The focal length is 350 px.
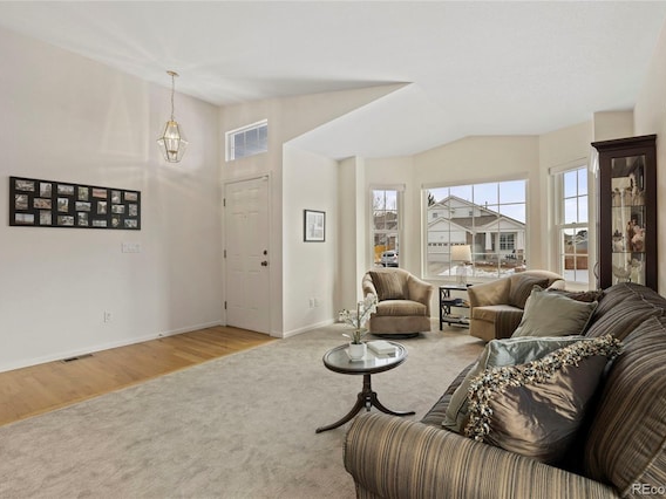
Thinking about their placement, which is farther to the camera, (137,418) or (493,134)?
(493,134)

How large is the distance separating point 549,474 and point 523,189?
489 cm

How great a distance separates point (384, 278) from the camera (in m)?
4.97

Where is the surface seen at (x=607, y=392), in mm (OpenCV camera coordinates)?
(774, 404, 983)

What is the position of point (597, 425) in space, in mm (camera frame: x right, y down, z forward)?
(709, 473, 937)

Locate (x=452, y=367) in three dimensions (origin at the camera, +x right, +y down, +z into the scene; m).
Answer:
(1.14, 1.13, 3.35)

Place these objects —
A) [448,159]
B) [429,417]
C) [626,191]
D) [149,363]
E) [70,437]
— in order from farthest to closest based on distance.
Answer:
1. [448,159]
2. [149,363]
3. [626,191]
4. [70,437]
5. [429,417]

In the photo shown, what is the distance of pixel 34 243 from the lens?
356 cm

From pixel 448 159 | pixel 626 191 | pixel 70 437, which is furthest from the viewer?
pixel 448 159

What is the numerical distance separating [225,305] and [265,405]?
289cm

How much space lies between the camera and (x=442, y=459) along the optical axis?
3.16 feet

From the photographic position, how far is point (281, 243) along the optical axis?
4.54 m

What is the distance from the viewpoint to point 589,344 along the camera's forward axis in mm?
1101

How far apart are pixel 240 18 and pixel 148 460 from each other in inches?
124

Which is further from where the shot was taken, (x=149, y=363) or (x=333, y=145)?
(x=333, y=145)

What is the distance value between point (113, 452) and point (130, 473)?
274 millimetres

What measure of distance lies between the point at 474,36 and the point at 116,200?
13.4 ft

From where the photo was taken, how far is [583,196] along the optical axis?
14.1ft

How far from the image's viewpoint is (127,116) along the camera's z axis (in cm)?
425

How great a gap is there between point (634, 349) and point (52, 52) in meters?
5.20

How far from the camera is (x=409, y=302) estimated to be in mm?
4516

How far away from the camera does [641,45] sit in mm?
2658

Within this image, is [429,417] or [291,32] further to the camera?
[291,32]
